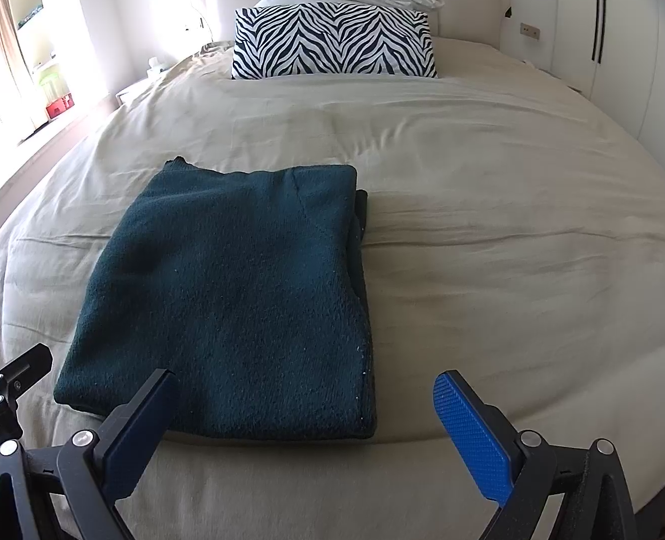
Input: Depth of point 333,389 from the viewer?
Output: 17 centimeters
Input: Point 210,526 is how far from the camera?
Output: 12 centimeters
Input: What's the distance between point 288,344 and point 150,131?
Output: 59 centimeters
